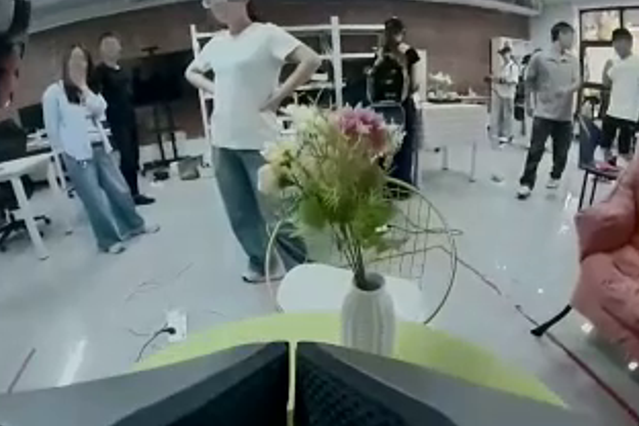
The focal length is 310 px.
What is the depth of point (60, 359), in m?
1.20
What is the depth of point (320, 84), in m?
4.68
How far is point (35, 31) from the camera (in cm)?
367.5
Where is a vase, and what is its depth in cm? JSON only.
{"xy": [367, 310], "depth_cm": 30.8}
